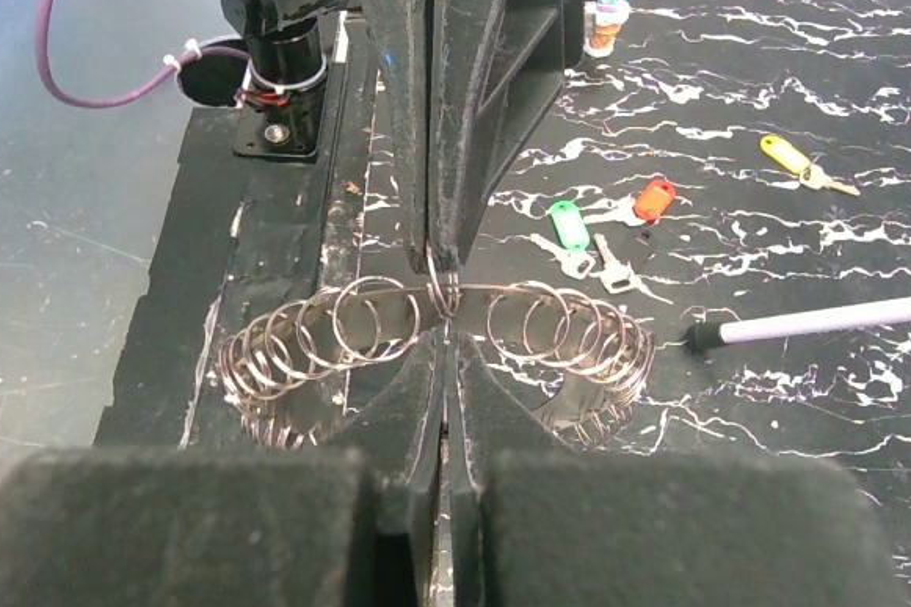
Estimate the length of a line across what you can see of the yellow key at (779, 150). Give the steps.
Physical size ≈ 4.7 cm
Opposite edges: (763, 137), (805, 170)
Size in pixels = sqrt((805 - 763)^2 + (170 - 137)^2) = 53 px
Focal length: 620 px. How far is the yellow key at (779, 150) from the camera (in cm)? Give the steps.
Depth = focal length * physical size / size in pixels = 620 * 4.7 / 53 = 55.0 cm
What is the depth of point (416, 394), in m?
0.101
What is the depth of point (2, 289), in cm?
42.8
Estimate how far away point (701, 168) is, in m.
0.536
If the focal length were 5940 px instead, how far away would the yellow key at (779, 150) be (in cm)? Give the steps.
Depth = focal length * physical size / size in pixels = 5940 * 4.7 / 53 = 526.8 cm
